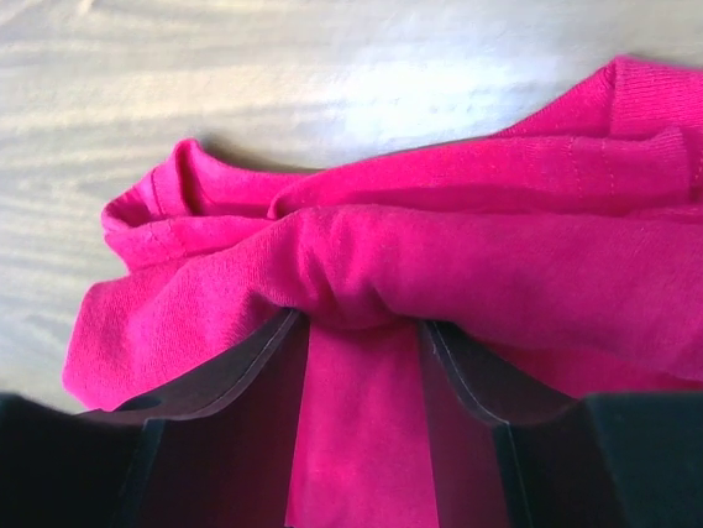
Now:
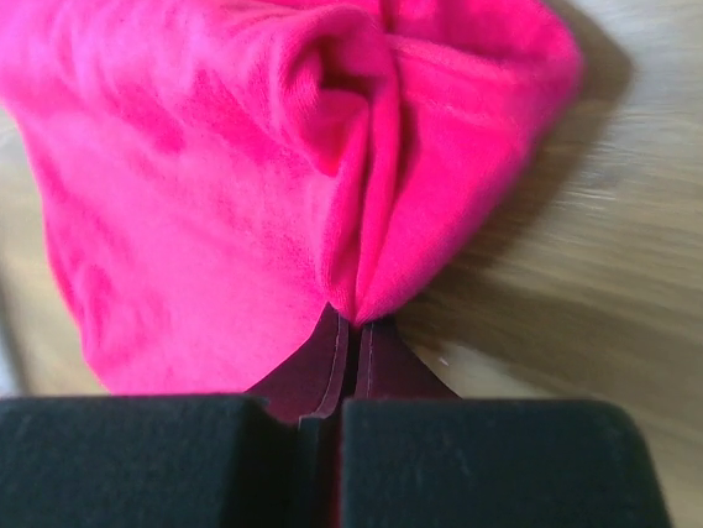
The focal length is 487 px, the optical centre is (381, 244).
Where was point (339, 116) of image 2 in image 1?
out of view
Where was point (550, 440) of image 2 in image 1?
on the gripper
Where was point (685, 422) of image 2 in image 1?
out of view
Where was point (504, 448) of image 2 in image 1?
on the gripper
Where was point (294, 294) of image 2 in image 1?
out of view
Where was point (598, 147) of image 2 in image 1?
out of view
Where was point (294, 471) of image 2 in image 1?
on the gripper
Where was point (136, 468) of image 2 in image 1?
on the gripper
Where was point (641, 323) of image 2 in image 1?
out of view
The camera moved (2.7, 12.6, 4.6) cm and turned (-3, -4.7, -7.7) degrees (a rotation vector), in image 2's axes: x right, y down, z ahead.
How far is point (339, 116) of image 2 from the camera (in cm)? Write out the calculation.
In image 1: out of view, so can't triangulate
Depth by eye ≈ 10.4 cm
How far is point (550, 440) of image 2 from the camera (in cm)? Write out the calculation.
In image 1: it moves with the camera, so can't triangulate
Depth by eye ≈ 3.2 cm
